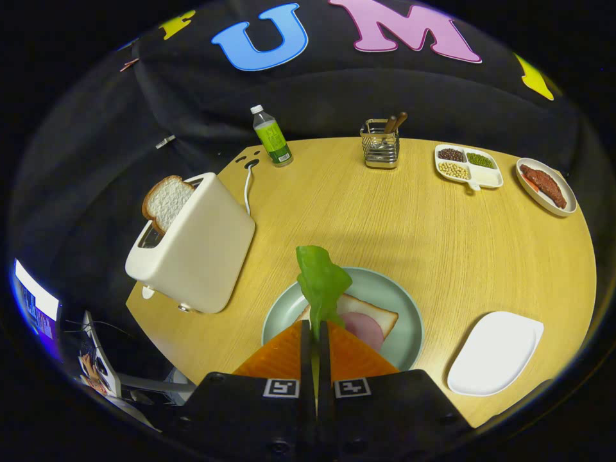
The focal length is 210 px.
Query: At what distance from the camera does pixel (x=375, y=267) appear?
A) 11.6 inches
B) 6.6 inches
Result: A
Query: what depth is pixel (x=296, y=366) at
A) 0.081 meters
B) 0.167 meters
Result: A
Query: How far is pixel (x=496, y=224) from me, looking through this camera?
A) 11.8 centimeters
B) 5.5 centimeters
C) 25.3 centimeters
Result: C
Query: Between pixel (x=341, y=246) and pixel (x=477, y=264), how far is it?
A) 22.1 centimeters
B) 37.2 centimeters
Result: A
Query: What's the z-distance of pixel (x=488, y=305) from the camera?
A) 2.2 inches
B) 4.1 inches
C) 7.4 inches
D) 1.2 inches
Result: C
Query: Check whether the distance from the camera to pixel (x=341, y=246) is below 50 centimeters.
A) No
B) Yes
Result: B
